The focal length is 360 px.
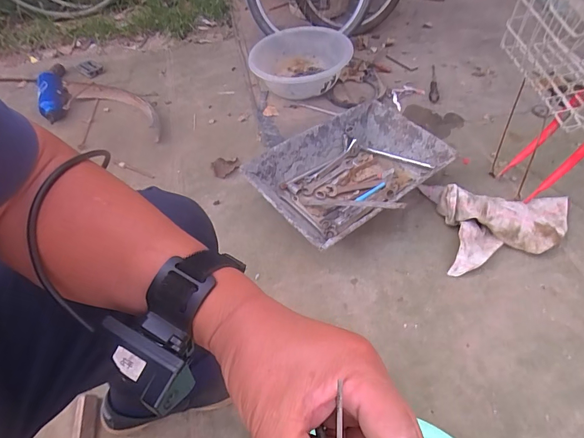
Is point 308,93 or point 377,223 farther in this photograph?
point 308,93

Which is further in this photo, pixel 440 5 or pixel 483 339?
pixel 440 5

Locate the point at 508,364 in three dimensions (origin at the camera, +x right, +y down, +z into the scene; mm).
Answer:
(402, 272, 673)

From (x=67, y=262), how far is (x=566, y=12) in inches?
29.02

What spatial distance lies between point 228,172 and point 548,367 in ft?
2.769

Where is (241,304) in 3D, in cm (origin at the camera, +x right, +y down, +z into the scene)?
(-3.2, 5.4, 22.7)

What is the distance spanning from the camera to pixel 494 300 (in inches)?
29.74

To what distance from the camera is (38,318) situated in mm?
293

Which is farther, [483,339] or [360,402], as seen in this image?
[483,339]

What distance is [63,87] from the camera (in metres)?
1.252

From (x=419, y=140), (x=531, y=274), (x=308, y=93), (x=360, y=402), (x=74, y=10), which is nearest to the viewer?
(x=360, y=402)

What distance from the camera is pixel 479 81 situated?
1.152m

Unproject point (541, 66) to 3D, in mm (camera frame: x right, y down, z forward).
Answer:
(465, -284, 674)

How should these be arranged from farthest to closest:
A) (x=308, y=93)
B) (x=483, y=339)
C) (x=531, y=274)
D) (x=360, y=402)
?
1. (x=308, y=93)
2. (x=531, y=274)
3. (x=483, y=339)
4. (x=360, y=402)

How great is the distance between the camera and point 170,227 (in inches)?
10.64

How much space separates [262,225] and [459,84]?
81.9 centimetres

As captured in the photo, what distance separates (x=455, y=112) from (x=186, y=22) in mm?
1217

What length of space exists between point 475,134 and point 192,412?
3.247 ft

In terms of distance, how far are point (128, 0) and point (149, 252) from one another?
77.96 inches

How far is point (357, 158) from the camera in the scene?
1002 millimetres

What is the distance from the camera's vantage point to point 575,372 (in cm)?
66.5

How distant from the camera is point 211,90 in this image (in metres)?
1.318

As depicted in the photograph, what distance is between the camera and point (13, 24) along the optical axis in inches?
62.82
